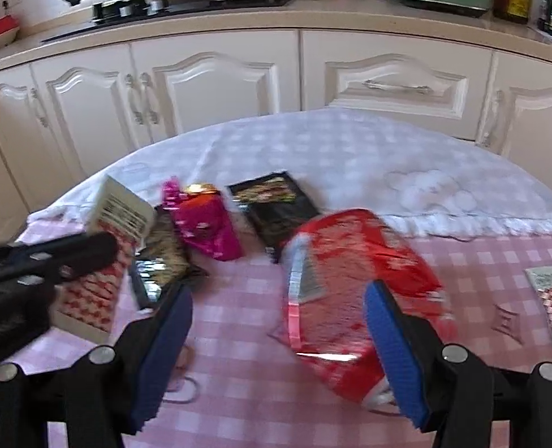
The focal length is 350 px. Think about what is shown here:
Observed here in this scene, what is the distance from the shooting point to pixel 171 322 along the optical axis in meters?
0.089

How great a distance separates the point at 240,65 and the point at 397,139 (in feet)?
1.529

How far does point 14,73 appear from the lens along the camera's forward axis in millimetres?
803

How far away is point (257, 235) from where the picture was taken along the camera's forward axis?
0.262 metres

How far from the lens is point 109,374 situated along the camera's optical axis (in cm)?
6.5

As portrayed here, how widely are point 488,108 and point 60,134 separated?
1193 mm

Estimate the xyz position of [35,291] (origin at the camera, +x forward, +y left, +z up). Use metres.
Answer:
(0.090, 0.076, -0.023)

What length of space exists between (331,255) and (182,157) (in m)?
0.225

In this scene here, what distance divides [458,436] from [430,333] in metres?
0.039

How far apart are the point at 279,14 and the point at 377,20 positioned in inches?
7.53

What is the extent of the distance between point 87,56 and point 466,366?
0.965 metres

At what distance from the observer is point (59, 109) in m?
0.871

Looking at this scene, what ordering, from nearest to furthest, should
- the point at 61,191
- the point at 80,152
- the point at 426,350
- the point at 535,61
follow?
the point at 426,350, the point at 535,61, the point at 80,152, the point at 61,191

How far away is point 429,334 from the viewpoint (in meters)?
0.087

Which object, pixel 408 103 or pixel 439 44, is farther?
pixel 408 103

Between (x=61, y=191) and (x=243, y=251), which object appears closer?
(x=243, y=251)

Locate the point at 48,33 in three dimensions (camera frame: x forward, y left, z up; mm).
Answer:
(997, 900, 727)

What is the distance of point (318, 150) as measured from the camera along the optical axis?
34.4cm

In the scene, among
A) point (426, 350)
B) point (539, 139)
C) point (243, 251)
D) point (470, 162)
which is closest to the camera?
point (426, 350)

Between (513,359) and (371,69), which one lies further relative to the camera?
(371,69)

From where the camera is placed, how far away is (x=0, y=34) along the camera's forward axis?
1125 mm

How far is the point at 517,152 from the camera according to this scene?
66.8cm

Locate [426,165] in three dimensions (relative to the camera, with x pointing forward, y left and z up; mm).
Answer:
(315, -147, 56)
